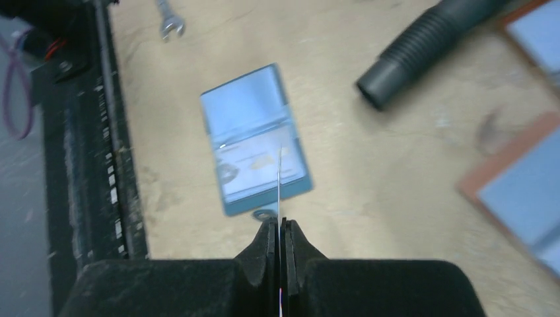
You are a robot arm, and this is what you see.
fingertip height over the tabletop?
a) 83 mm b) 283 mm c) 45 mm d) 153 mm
d)
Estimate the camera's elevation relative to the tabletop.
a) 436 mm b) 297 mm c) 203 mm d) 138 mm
b)
